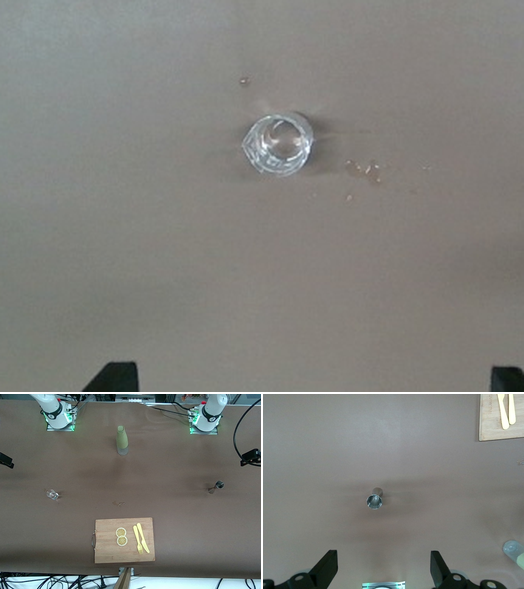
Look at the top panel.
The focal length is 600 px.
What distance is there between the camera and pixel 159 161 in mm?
549

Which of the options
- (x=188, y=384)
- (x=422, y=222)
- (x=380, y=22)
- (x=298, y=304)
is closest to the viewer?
(x=380, y=22)

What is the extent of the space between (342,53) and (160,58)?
0.155 metres

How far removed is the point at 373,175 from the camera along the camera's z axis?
1.701 feet

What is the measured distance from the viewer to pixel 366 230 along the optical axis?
1.742 ft

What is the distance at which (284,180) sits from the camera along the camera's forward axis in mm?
533

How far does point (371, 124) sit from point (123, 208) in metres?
0.235

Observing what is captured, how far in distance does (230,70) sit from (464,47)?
20.0 cm

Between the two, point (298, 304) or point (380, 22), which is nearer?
point (380, 22)

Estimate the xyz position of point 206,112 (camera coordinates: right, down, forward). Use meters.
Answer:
(-0.046, -0.073, 0.531)

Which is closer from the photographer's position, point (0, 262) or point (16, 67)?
point (16, 67)

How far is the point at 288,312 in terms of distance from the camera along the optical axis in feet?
1.846

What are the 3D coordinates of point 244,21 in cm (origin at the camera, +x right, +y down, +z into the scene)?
(-1.4, -14.8, 50.6)

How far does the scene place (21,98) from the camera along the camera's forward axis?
558 mm

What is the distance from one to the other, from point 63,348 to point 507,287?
41.9 cm

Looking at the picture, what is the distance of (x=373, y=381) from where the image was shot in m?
0.566

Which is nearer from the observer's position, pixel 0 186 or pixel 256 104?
pixel 256 104

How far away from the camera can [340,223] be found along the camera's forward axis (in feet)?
1.751

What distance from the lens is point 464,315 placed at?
0.535 m

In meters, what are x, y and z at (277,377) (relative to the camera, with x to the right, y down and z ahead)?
(0.017, 0.171, 0.580)

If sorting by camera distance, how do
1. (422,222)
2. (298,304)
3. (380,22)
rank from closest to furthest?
1. (380,22)
2. (422,222)
3. (298,304)

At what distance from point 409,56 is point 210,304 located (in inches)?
11.35

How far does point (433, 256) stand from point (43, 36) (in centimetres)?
39.0
